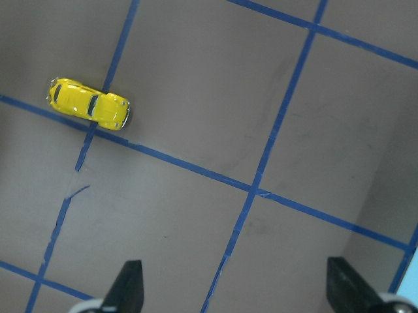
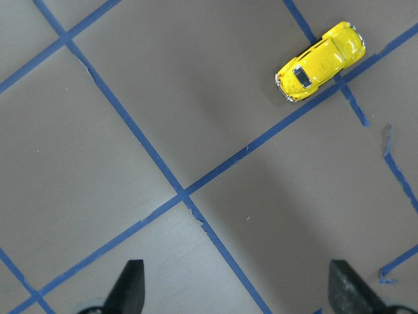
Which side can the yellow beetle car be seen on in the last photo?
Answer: right
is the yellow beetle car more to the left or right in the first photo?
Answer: left
